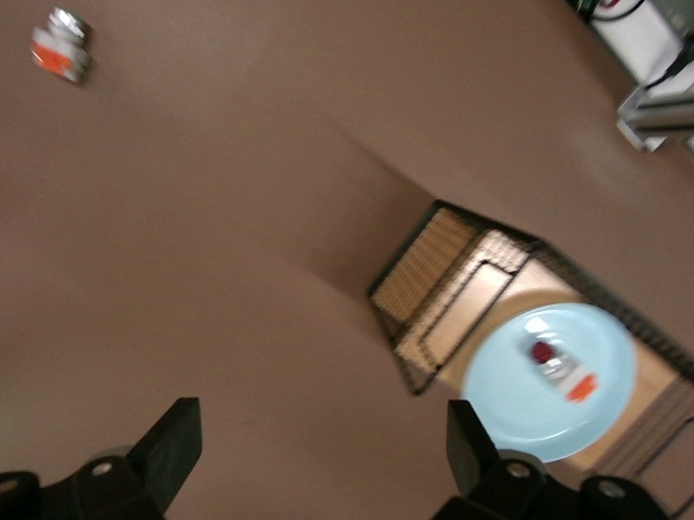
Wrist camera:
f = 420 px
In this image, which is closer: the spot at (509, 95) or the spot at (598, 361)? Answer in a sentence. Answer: In the depth comparison of the spot at (509, 95) and the spot at (598, 361), the closer one is the spot at (598, 361).
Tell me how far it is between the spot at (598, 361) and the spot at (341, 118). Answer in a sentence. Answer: The Euclidean distance from the spot at (598, 361) to the spot at (341, 118) measures 39.7 cm.
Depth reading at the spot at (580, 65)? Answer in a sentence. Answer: From the viewpoint of this photo, the spot at (580, 65) is 51.9 cm away.
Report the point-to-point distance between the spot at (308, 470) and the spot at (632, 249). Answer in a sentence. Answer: The real-world distance between the spot at (308, 470) and the spot at (632, 249) is approximately 57.5 cm.
